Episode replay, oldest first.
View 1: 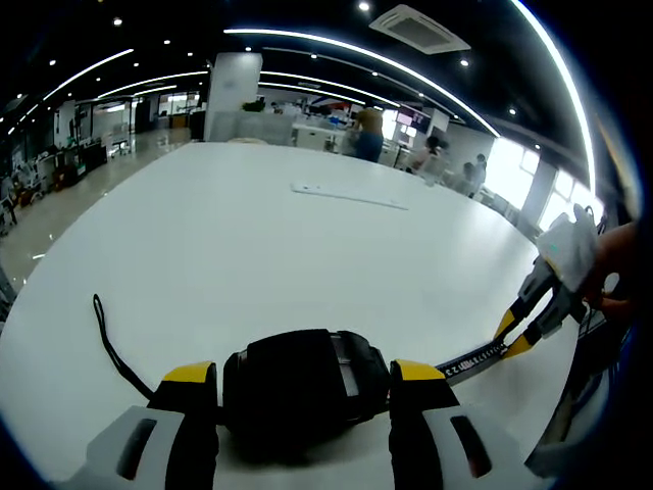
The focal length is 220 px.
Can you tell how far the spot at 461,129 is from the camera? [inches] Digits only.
174.1
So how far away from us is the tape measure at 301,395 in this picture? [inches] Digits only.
2.4
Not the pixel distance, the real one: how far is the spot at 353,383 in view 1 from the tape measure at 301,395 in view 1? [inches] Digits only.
0.7
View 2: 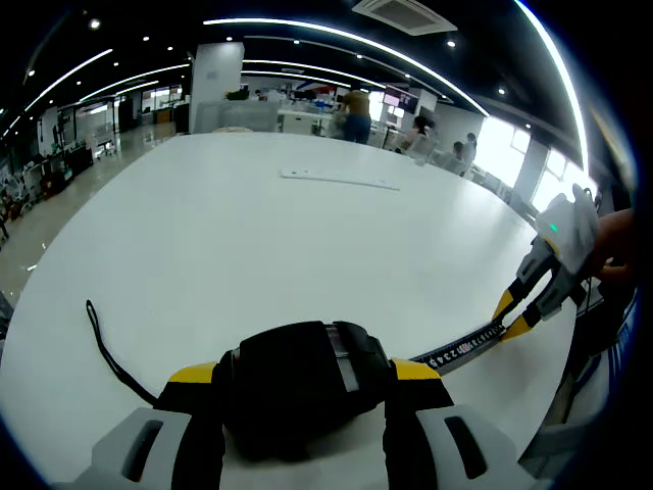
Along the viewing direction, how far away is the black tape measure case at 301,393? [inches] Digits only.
2.4
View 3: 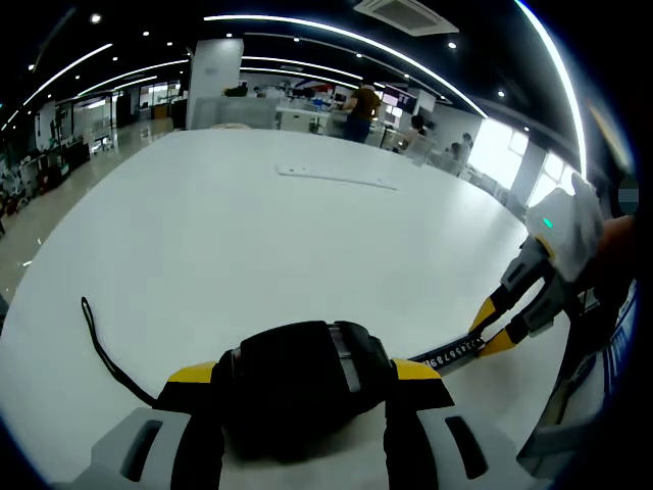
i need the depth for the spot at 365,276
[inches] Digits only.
9.3
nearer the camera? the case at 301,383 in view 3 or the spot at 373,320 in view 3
case at 301,383 in view 3
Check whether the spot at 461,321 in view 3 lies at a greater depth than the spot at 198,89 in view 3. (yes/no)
no
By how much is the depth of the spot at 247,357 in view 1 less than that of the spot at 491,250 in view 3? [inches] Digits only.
12.7
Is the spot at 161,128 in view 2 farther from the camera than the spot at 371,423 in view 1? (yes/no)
yes
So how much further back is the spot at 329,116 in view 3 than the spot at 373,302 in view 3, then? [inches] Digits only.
97.3
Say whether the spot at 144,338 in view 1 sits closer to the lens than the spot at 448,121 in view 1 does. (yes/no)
yes
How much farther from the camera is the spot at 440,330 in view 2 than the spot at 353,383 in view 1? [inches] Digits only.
5.0
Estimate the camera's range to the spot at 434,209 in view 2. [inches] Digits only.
18.2
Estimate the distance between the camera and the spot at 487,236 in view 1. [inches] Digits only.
22.7
